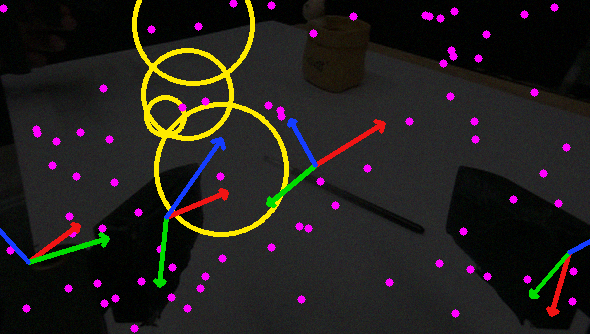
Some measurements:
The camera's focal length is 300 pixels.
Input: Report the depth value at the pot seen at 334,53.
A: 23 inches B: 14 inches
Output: B
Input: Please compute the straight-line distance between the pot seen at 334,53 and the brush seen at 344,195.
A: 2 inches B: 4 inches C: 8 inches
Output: C
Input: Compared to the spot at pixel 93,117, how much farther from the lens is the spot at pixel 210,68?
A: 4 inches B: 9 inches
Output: A
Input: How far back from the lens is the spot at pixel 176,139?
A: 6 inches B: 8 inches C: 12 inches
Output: C
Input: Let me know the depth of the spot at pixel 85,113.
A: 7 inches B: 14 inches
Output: B
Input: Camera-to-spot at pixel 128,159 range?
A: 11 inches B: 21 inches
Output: A
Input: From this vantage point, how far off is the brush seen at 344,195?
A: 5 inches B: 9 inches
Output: B
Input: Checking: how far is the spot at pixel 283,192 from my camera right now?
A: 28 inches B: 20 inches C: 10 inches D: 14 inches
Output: C
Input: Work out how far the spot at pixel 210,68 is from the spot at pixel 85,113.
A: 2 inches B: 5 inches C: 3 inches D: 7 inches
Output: D
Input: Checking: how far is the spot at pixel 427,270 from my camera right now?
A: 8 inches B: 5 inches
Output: A
